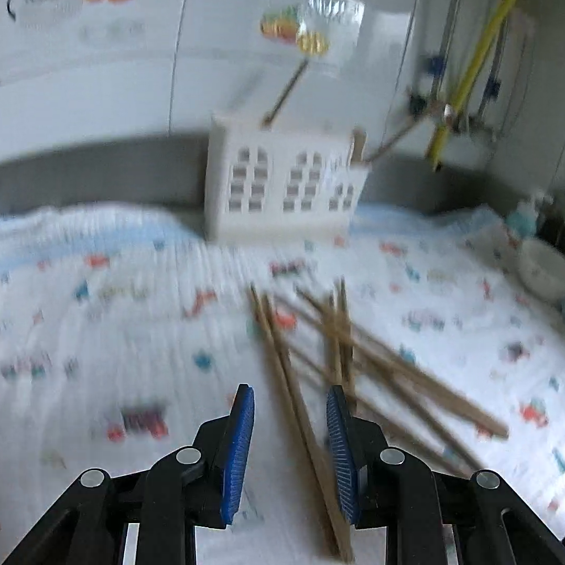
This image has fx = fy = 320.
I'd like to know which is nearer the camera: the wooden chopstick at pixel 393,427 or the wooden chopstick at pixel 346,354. the wooden chopstick at pixel 393,427
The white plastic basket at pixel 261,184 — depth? roughly 31.9 cm
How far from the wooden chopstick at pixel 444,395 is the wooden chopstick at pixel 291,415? roughly 13.0 cm
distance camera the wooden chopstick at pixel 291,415 roughly 21.3 cm
